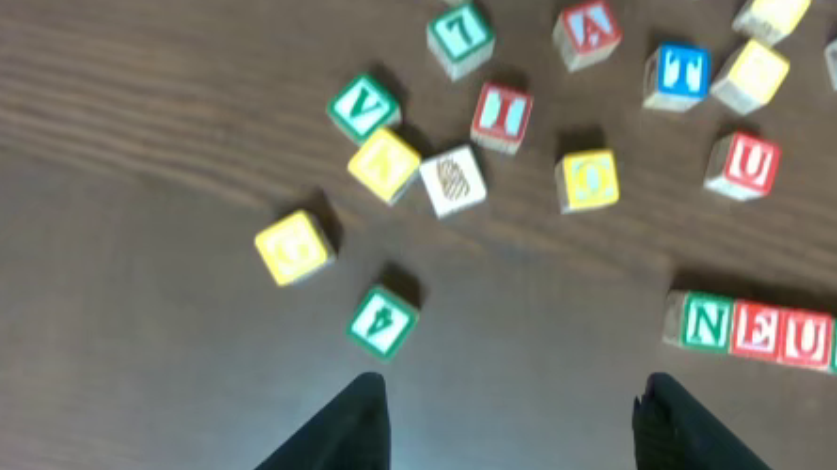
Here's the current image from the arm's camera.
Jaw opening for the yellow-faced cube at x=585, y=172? 35 millimetres.
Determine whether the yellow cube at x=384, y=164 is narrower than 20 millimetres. No.
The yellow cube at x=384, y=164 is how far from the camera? 342 millimetres.
